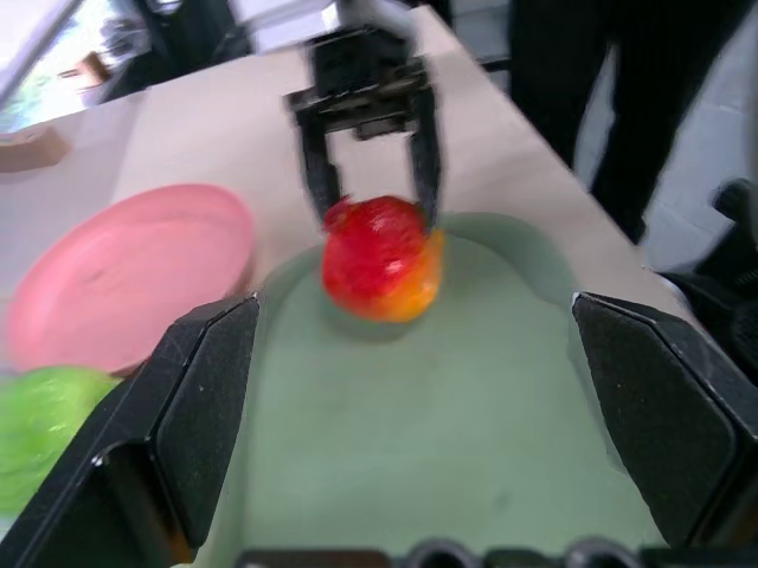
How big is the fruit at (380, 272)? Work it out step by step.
True span: about 6.8 cm
Edge pixels: (378, 319), (385, 196)
Apparent span = sqrt((385 - 378)^2 + (319 - 196)^2) = 123 px
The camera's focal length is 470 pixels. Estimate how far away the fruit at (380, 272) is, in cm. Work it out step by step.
Depth = focal length * true span / apparent span = 470 * 6.8 / 123 = 26.0 cm
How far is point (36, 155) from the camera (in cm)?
57.1
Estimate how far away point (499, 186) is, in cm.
34.7
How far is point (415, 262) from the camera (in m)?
0.244
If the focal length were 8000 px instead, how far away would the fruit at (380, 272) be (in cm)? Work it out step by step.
Depth = focal length * true span / apparent span = 8000 * 6.8 / 123 = 442.3 cm
